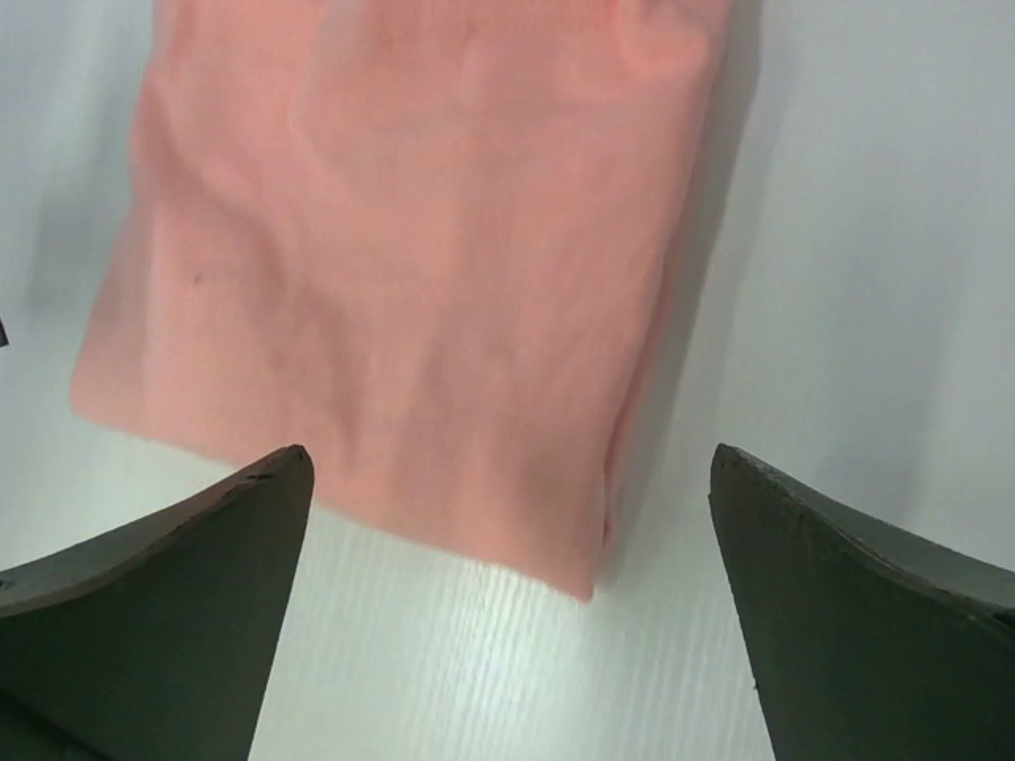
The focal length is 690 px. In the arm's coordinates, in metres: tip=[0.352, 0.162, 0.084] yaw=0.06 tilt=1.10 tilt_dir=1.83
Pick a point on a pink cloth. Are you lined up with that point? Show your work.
Pink cloth: pixel (390, 268)
Spot straight below the gripper: (591, 474)
Offset right in the picture ≈ -0.068 m
Offset up in the picture ≈ 0.072 m
Picture right, in the arm's axes = (cos(yaw), sin(yaw)) = (cos(0.06), sin(0.06)) = (0.998, 0.060)
Picture up, in the arm's axes = (-sin(yaw), cos(yaw)) = (-0.060, 0.998)
Move = offset right * picture right + offset up * picture up = -0.068 * (0.998, 0.060) + 0.072 * (-0.060, 0.998) = (-0.072, 0.068) m
New position = tip + move = (0.352, 0.162) + (-0.072, 0.068) = (0.280, 0.230) m
Distance to move = sqrt((-0.072)^2 + 0.068^2) = 0.099 m
Lined up (within 0.02 m)? 0.099 >= 0.02, so no
